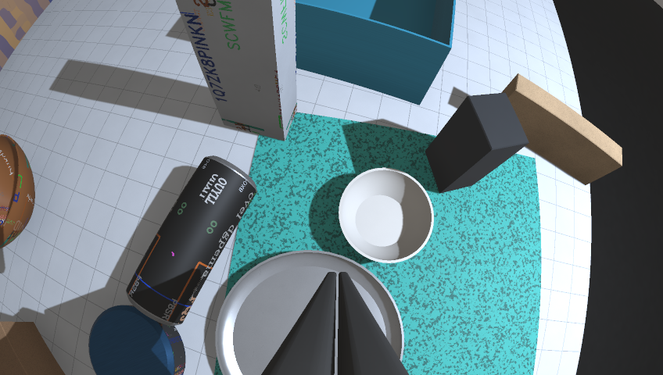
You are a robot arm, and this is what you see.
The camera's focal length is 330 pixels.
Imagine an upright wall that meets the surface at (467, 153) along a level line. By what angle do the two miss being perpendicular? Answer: 90 deg
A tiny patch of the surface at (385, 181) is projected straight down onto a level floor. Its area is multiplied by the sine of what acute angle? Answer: 34 deg
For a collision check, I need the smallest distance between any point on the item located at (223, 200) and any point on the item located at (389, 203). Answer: 0.068 m
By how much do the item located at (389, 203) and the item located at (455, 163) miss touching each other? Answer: 0.025 m
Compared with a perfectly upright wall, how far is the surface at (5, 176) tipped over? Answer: 41 deg
